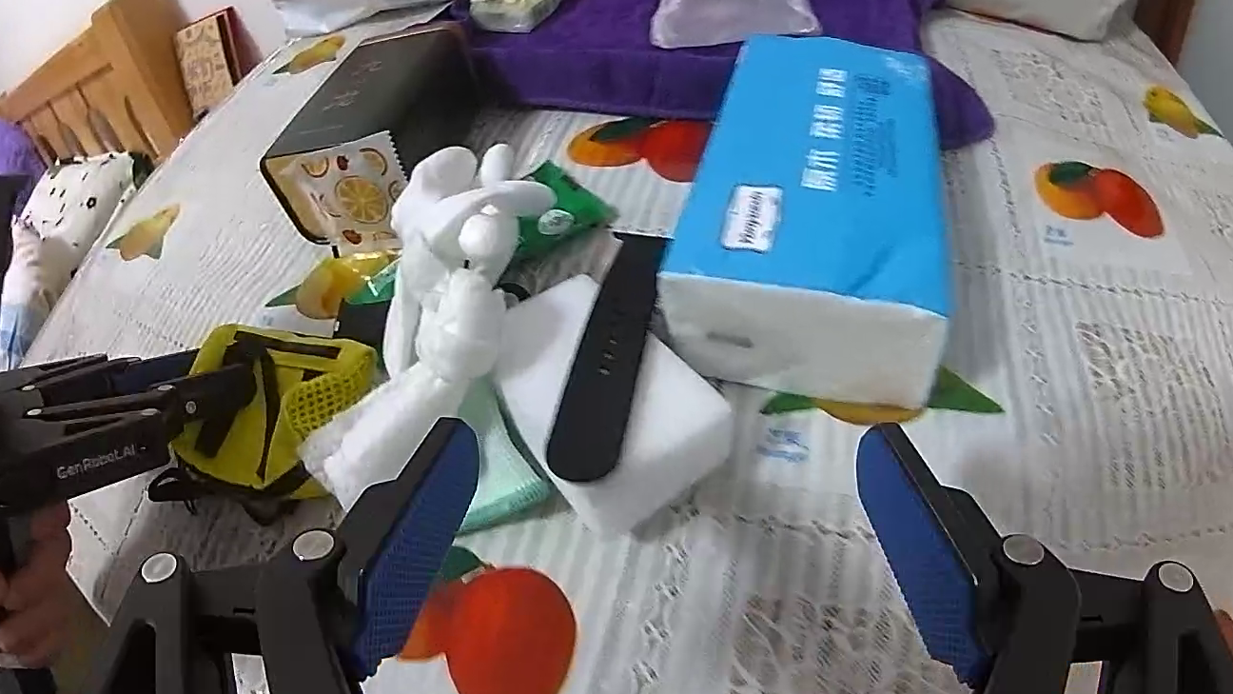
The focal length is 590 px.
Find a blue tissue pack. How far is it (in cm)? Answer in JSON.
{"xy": [818, 216], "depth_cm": 17.4}
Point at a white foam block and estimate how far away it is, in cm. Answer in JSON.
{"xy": [646, 417], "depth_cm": 15.8}
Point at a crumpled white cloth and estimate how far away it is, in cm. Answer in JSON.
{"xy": [455, 235], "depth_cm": 20.0}
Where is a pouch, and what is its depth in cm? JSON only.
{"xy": [315, 388], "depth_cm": 18.9}
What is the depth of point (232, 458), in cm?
18.1
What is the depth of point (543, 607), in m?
0.157
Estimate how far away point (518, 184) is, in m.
0.231
